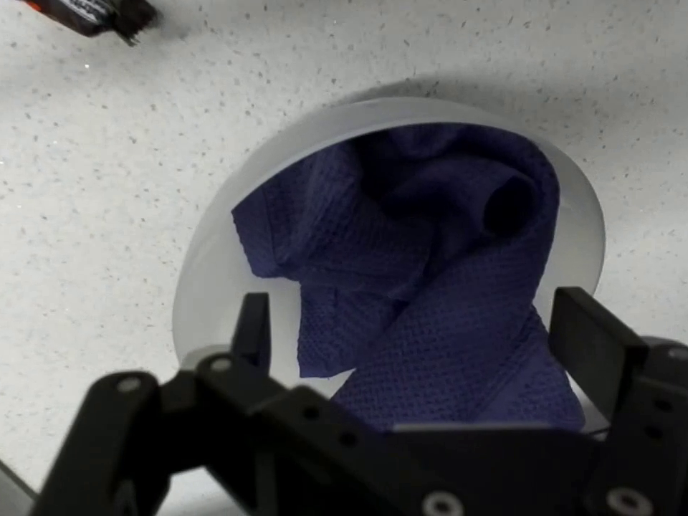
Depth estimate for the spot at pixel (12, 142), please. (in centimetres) 24
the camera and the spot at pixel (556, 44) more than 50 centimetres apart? no
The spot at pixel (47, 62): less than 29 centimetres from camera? yes
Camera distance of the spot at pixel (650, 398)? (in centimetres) 9
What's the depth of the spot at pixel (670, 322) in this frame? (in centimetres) 45
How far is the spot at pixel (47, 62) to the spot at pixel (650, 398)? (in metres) 0.25
